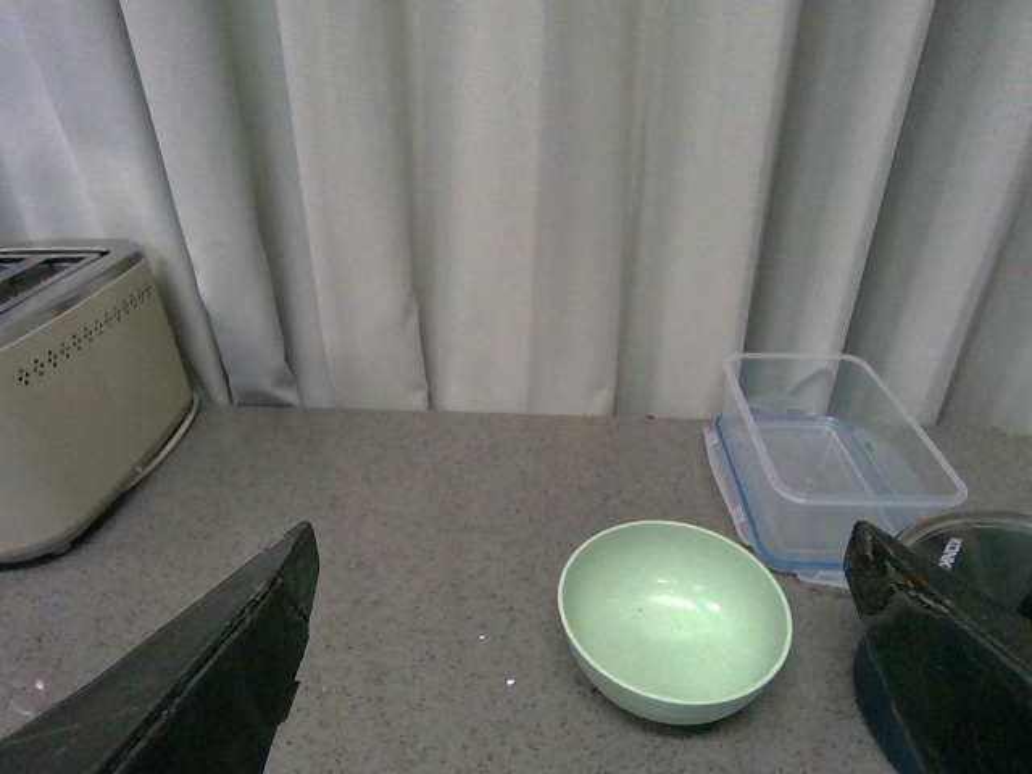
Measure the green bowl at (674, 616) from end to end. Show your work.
Real size ≈ 13.3 cm
Edges: (592, 539), (752, 698)
Size in pixels = √((752 − 592)² + (698 − 539)²) = 226 px
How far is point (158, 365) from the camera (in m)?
0.61
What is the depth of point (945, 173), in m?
0.54
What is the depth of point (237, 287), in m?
0.61
